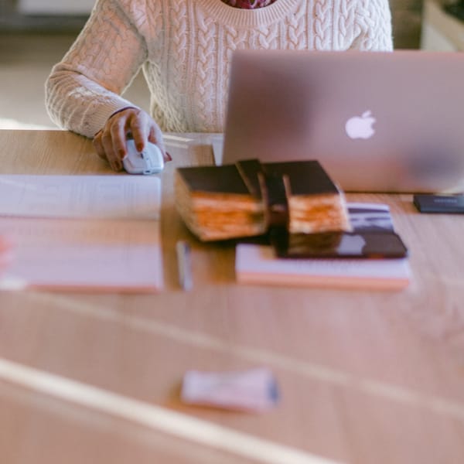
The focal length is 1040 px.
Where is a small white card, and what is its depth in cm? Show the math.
Pixel: (231, 389)
Endpoints: (182, 387), (278, 391)
Span in pixels = √((278 − 182)² + (391 − 387)²) = 96 px
Real span ≈ 9.1 cm
Depth = focal length × real span / span in pixels = 1040 × 9.1 / 96 = 98.6 cm
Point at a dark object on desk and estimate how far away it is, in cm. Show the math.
Pixel: (258, 199)
Endpoints: (176, 198), (343, 199)
Span in pixels = √((343 − 176)² + (199 − 198)²) = 167 px
Real span ≈ 19.1 cm
Depth = focal length × real span / span in pixels = 1040 × 19.1 / 167 = 118.9 cm
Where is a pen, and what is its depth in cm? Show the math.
Pixel: (184, 264)
Endpoints: (181, 240), (187, 289)
Span in pixels = √((187 − 181)² + (289 − 240)²) = 49 px
Real span ≈ 5.6 cm
Depth = focal length × real span / span in pixels = 1040 × 5.6 / 49 = 118.9 cm
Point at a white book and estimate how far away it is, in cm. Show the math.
Pixel: (326, 268)
Endpoints: (235, 271), (405, 257)
Span in pixels = √((405 − 235)² + (271 − 257)²) = 171 px
Real span ≈ 19.0 cm
Depth = focal length × real span / span in pixels = 1040 × 19.0 / 171 = 115.6 cm
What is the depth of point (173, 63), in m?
1.694
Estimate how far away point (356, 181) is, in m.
1.354
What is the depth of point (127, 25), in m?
1.626
